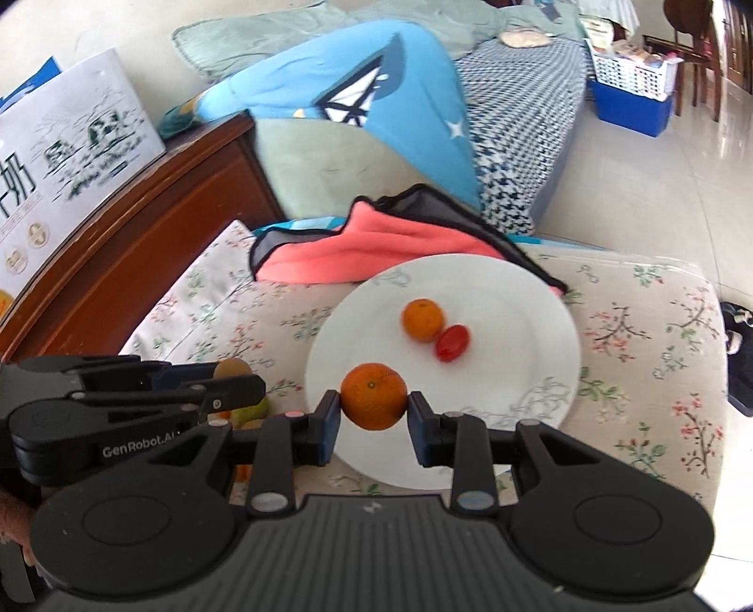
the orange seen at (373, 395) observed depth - 5.4 inches
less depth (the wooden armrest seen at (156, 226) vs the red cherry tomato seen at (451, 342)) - The red cherry tomato
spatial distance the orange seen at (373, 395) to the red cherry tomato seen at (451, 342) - 4.7 inches
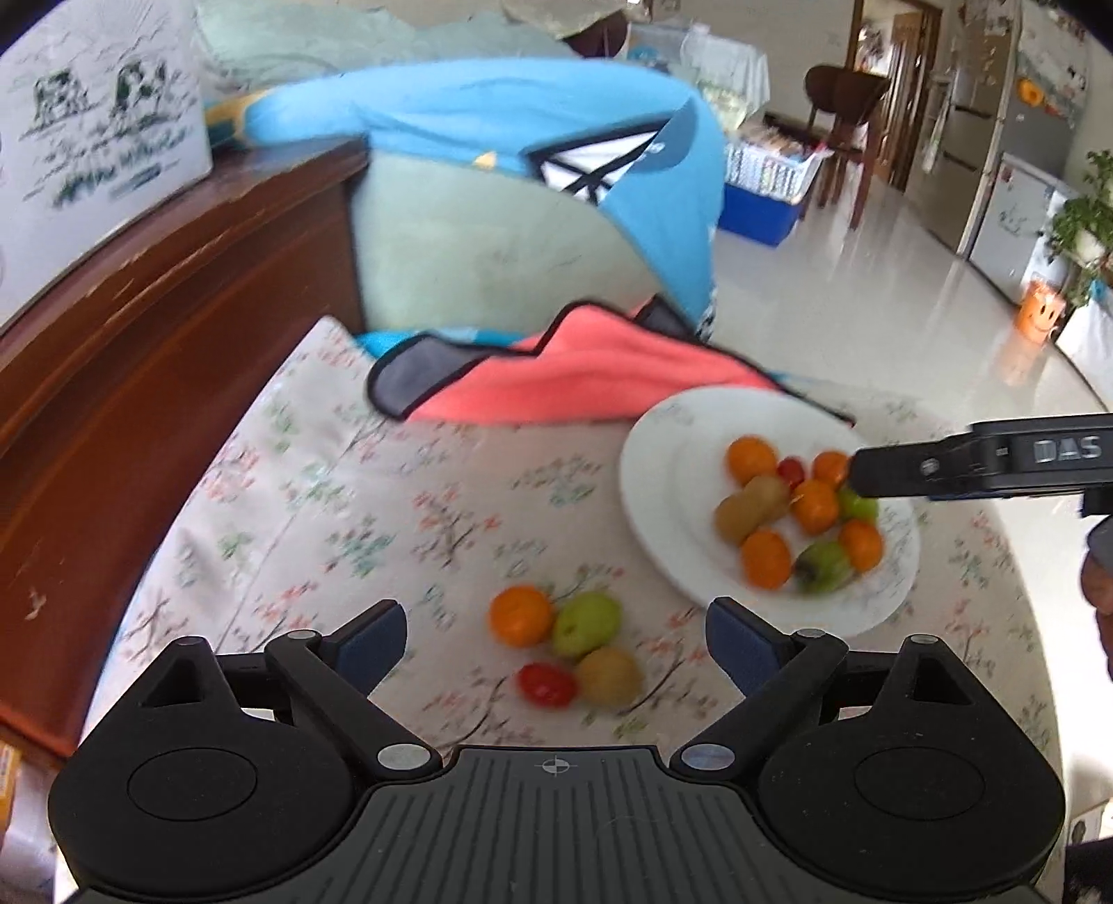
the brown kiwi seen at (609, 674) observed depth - 8.3 inches
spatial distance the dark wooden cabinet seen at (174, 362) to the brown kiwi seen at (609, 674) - 10.9 inches
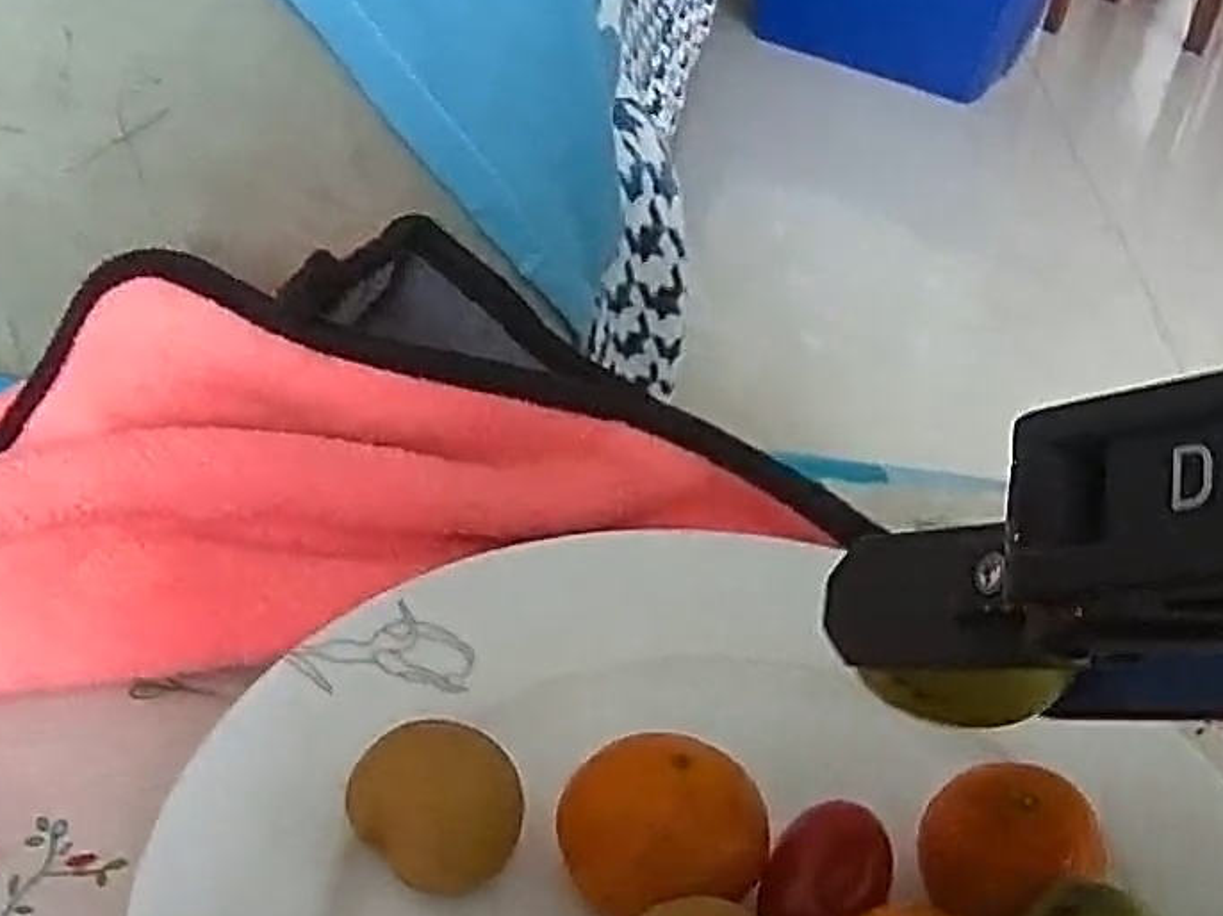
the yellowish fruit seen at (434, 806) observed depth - 8.1 inches
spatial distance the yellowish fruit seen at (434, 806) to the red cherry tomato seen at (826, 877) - 2.5 inches
